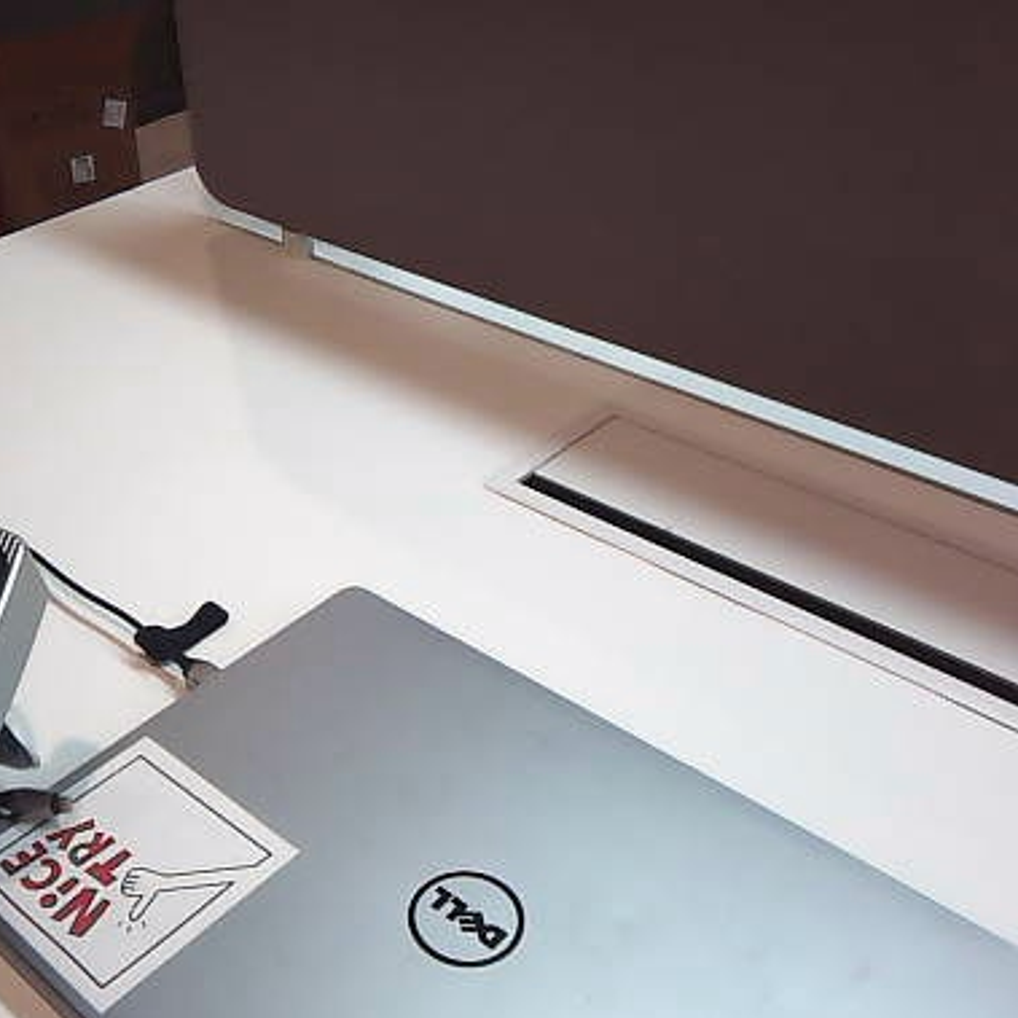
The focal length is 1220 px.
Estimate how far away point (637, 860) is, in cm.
44.3
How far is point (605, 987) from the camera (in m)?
0.403
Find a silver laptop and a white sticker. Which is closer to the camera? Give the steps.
Silver laptop: pixel (581, 1013), depth ≈ 39.6 cm
White sticker: pixel (108, 887), depth ≈ 44.0 cm
Depths: 39.6 < 44.0
Closer to the camera: silver laptop
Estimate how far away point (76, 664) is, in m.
0.564
